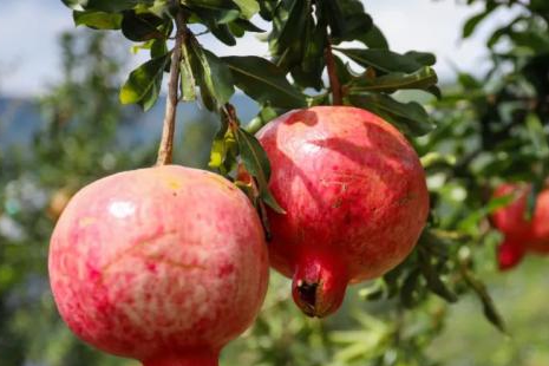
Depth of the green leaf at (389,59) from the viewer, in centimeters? Approximately 67.6 cm.
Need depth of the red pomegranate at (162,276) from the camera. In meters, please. The red pomegranate at (162,276) sits about 0.548 m away.
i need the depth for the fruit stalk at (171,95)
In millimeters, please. Maybe 589 mm.
